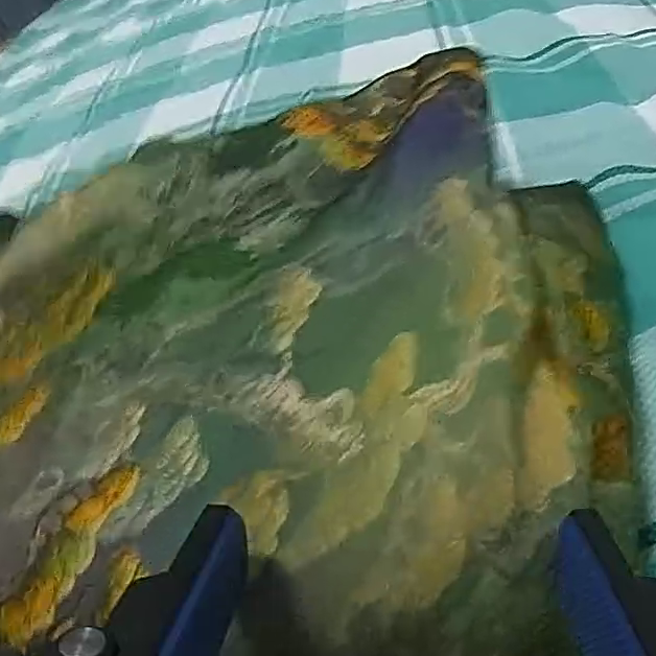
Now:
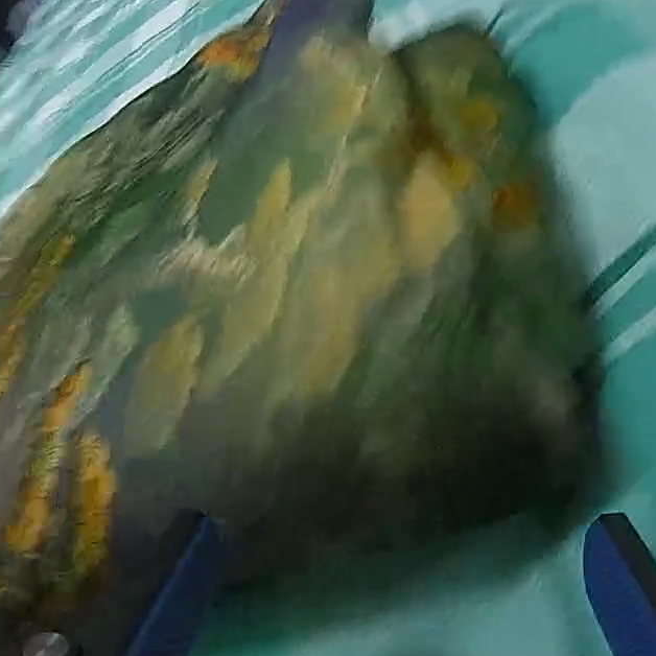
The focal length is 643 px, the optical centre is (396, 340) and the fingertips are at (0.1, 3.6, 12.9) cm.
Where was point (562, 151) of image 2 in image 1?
[648, 369]
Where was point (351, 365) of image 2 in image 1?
[448, 589]
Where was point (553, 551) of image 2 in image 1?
out of view
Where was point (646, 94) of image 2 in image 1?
out of view
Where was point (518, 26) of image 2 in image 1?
[621, 198]
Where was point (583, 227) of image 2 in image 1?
[655, 461]
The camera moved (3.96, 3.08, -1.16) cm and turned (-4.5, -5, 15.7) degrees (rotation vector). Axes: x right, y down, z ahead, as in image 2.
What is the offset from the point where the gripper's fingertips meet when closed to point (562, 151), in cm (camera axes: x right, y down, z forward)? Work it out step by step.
Match in image 1: (648, 369)
Lens distortion: noticeable, but triangulation still works here
Corrected for the turn = (648, 369) rotated by (4.5, 5, -15.7) degrees = (707, 239)
Shift in x = 707 - 562 = 145 px
Pixels from centre = 707 - 396 = 311 px
Depth = (focal length × move right - pixels from centre × move ahead) / shift = (643 × 3.96 - 311 × (-1.16)) / 145 = (2546.28 - (-360.76)) / 145 = 2907.04 / 145 = 20.0 cm
Right of the camera ≈ 5.5 cm
Down from the camera ≈ -6.2 cm
From the fingertips = (right, down, depth) - fingertips = (5.5, -6.2, 20.0) - (0.1, 3.6, 12.9) = (5.4, -9.8, 7.1) cm
Between the fingers? no
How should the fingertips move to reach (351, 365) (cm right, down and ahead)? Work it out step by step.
Match in image 1: (448, 589)
Lens distortion: noticeable, but triangulation still works here
Corrected for the turn = (448, 589) rotated by (4.5, 5, -15.7) degrees = (561, 506)
Shift in x = 561 - 351 = 210 px
Pixels from centre = 561 - 396 = 165 px
Depth = (focal length × move right - pixels from centre × move ahead) / shift = (643 × 3.96 - 165 × (-1.16)) / 210 = (2546.28 - (-191.4)) / 210 = 2737.68 / 210 = 13.0 cm
Right of the camera = (x - centre x) × depth / focal length = (351 - 396) × 13.0 / 643 = -0.9 cm
Down from the camera = (y - centre y) × depth / focal length = (365 - 340) × 13.0 / 643 = 0.5 cm
From the fingertips = (right, down, depth) - fingertips = (-0.9, 0.5, 13.0) - (0.1, 3.6, 12.9) = (-1.0, -3.1, 0.1) cm
Between the fingers? no
